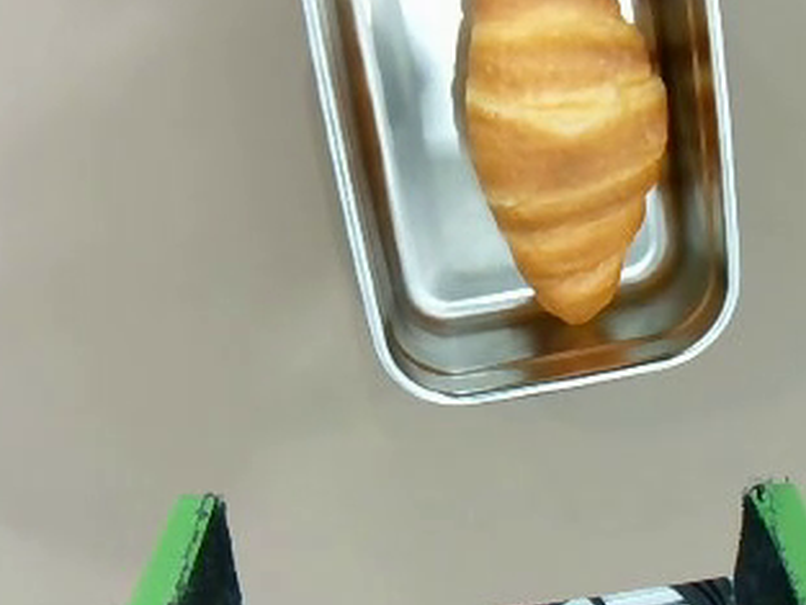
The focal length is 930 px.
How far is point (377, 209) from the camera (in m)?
0.34
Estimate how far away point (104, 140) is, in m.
0.33
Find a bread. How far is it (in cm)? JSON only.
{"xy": [562, 93], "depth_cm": 29.3}
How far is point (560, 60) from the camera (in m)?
0.29
